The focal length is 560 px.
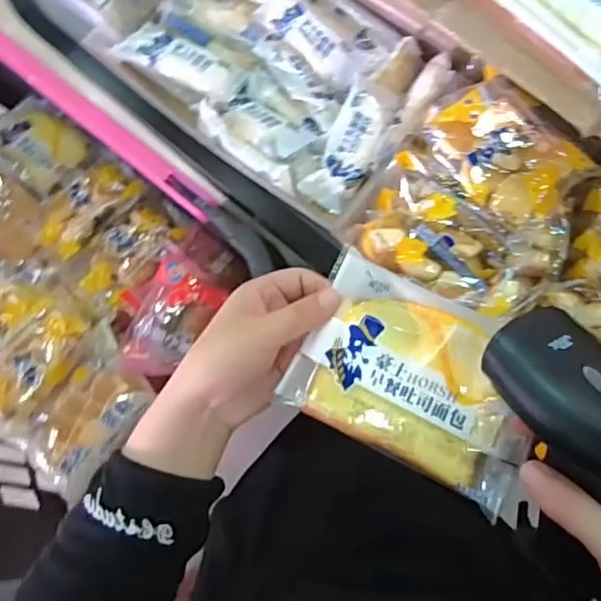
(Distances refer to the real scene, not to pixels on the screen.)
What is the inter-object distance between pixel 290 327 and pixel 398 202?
0.561 feet

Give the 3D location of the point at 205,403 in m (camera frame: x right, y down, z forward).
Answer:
(-0.051, 0.055, 0.348)

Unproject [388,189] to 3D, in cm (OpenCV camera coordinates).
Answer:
(7.6, -9.5, 45.5)

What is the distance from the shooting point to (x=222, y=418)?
35.7 cm

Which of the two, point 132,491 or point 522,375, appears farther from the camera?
point 132,491

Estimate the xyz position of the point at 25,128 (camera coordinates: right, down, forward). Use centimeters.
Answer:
(-35.5, -23.2, 75.6)

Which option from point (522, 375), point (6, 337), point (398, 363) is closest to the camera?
point (522, 375)

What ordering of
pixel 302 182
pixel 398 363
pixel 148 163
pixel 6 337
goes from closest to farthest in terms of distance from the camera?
pixel 398 363
pixel 302 182
pixel 148 163
pixel 6 337

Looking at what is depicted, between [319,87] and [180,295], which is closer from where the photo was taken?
[319,87]

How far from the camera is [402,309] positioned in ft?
1.120

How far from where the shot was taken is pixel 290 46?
1.656 feet

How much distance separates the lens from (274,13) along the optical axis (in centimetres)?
50.1

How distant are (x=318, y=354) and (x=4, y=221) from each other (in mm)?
558

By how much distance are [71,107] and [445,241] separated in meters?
0.399

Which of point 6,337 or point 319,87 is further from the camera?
point 6,337

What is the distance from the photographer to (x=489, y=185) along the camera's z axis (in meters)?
0.412

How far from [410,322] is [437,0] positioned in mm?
229

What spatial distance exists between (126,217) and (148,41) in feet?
0.759

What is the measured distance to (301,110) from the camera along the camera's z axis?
0.511 metres

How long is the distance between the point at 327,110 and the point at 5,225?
466 millimetres

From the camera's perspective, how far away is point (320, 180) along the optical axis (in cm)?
49.2

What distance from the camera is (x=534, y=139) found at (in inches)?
15.57

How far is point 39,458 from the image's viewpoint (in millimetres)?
684
